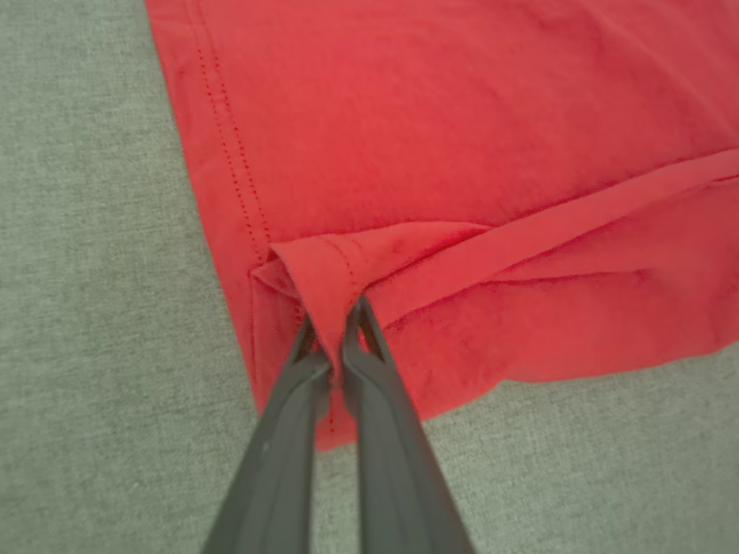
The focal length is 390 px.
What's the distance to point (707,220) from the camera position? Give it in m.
Somewhere near 0.151 meters.
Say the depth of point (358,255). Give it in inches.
Roughly 4.1 inches from the viewpoint.
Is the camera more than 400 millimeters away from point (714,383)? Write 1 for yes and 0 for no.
0
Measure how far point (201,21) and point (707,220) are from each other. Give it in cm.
Around 19.5 centimeters, point to point.
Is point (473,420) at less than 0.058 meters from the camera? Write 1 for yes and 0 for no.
0
